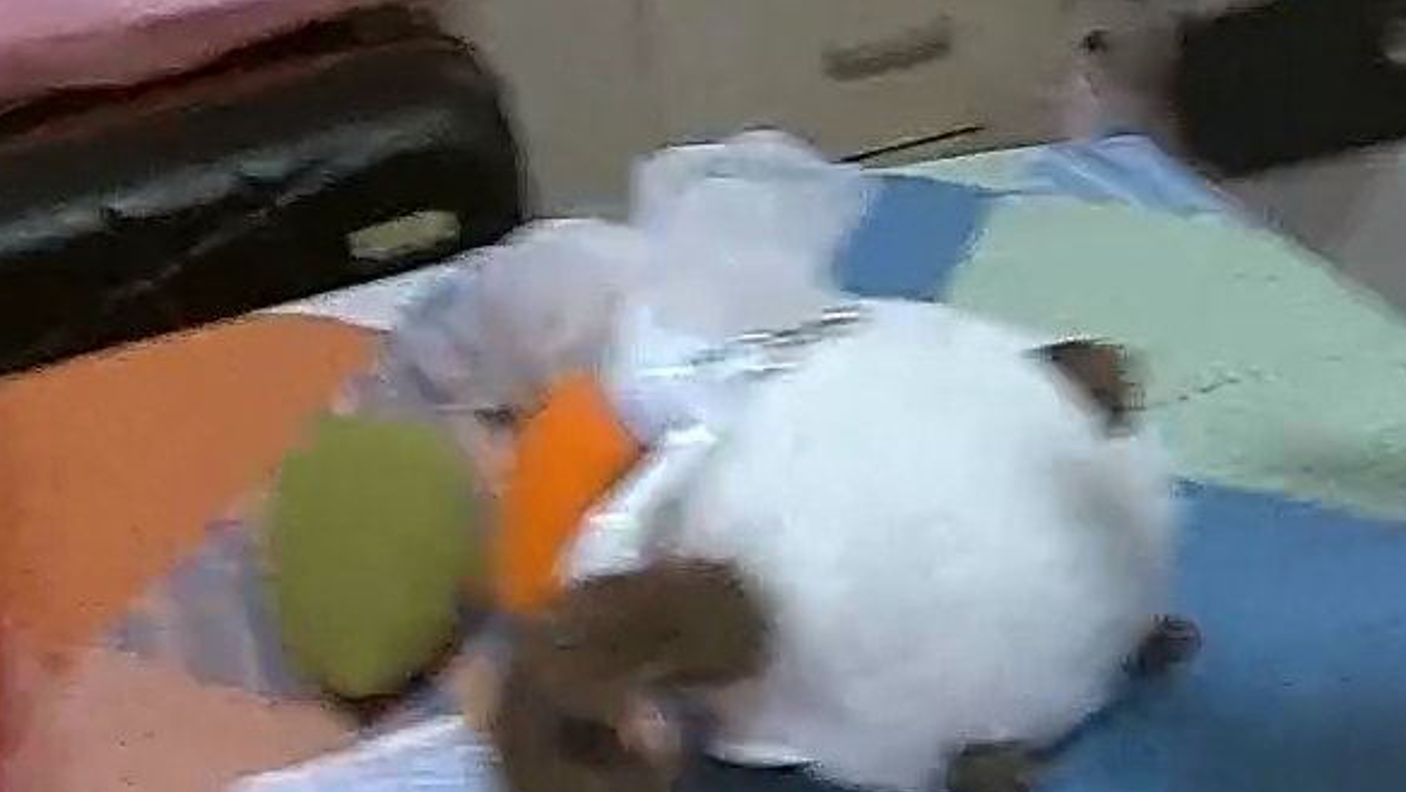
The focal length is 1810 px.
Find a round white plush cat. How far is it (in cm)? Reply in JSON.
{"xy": [935, 511], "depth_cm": 25.2}
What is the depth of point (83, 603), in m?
0.327
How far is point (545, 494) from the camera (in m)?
0.302
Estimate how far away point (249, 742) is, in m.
0.295
